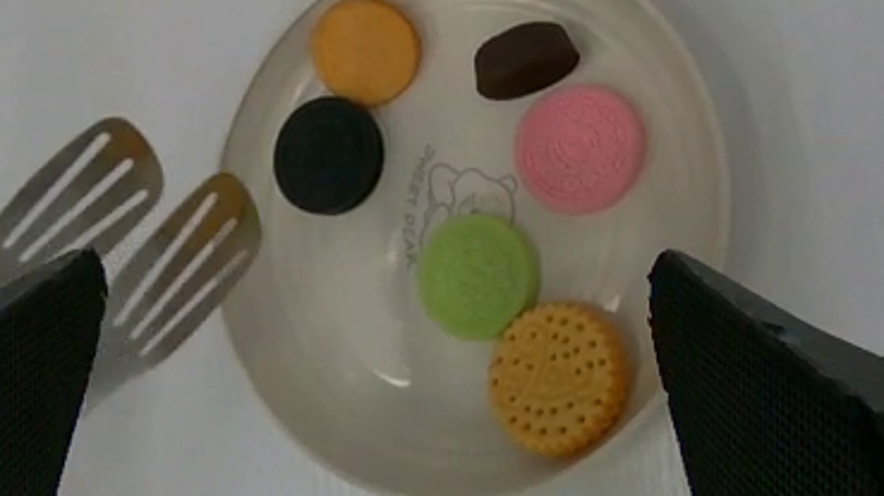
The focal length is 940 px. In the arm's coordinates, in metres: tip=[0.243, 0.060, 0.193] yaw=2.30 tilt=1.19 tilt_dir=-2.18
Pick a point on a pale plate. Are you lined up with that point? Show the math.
Pale plate: at (418, 394)
Where the gripper would land, going straight down: (662, 322)
Gap right in the picture ≈ -0.088 m
Gap up in the picture ≈ -0.022 m
Picture right, in the arm's axes = (cos(yaw), sin(yaw)) = (cos(2.30), sin(2.30)) = (-0.666, 0.746)
Picture up, in the arm's axes = (-sin(yaw), cos(yaw)) = (-0.746, -0.666)
Move = gap right × picture right + gap up × picture up = -0.088 × (-0.666, 0.746) + (-0.022) × (-0.746, -0.666) = (0.075, -0.051) m
New position = tip + move = (0.243, 0.060) + (0.075, -0.051) = (0.318, 0.009) m
Distance to move = √(0.075² + (-0.051)²) = 0.091 m
Lined up (within 0.02 m)? 0.091 ≥ 0.02, so no
